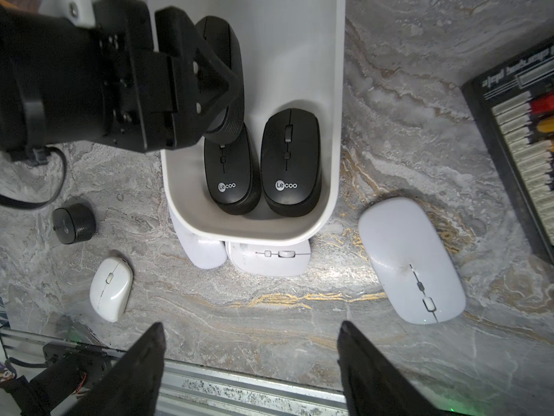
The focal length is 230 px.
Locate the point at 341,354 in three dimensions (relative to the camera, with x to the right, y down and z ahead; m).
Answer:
(0.024, 0.052, 0.093)

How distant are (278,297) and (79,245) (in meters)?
0.351

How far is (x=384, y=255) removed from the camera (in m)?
0.228

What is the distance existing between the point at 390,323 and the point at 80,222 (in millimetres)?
438

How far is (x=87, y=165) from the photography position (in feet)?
1.084

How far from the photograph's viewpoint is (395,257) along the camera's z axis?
223mm

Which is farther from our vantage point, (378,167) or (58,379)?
(58,379)

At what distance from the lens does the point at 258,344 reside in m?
0.303

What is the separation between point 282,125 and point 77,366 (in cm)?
55.1

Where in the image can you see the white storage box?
(334, 108)

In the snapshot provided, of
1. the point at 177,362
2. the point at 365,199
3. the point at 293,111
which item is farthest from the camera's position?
the point at 177,362

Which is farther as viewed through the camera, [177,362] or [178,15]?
[177,362]

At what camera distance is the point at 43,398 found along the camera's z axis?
0.362 metres

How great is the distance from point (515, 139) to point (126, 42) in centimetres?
26.0

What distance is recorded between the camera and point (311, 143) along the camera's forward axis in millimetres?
215

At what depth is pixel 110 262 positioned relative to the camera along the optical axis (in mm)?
331

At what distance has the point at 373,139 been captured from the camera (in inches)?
9.04

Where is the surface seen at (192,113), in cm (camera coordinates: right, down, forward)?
(-4.6, -4.8, 12.2)
